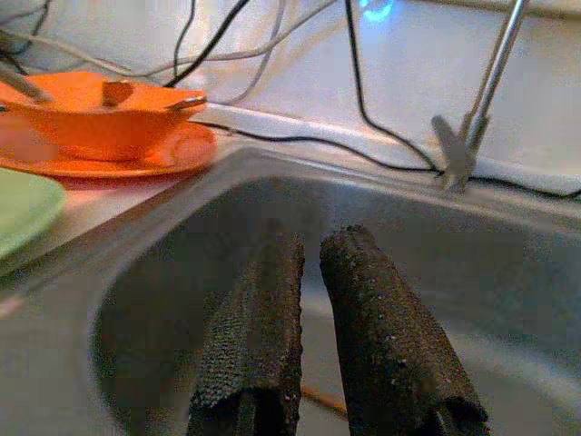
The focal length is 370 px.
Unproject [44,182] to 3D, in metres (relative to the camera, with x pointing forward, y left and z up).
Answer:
(0.239, 0.161, 0.021)

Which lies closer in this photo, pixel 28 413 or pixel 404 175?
pixel 28 413

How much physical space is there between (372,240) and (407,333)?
0.032 metres

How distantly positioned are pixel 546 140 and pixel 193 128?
16.46 inches

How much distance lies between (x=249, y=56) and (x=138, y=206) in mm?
251

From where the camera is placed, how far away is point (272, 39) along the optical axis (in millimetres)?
412

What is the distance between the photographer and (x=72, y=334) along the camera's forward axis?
5.95 inches

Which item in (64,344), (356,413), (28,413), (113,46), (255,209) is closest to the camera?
(356,413)

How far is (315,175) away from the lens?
41.2 cm

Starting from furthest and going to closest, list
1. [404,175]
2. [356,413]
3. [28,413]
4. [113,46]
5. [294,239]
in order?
[113,46] > [404,175] > [28,413] > [294,239] > [356,413]

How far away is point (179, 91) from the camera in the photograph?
1.346ft

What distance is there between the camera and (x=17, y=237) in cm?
18.1

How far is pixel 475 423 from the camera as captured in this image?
0.056m

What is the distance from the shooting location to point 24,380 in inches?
4.95

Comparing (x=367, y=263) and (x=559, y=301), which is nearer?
(x=367, y=263)

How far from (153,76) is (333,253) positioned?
1.651 ft

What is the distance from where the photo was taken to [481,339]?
1.387 ft

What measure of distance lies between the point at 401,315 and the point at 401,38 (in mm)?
443

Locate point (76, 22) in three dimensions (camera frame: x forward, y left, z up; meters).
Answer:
(0.526, 0.307, 0.277)

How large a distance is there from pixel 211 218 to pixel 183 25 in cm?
31.5

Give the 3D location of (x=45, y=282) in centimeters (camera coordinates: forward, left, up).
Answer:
(17.4, 11.7, -3.3)

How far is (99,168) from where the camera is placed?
312 mm

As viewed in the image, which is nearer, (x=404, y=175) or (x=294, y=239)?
(x=294, y=239)
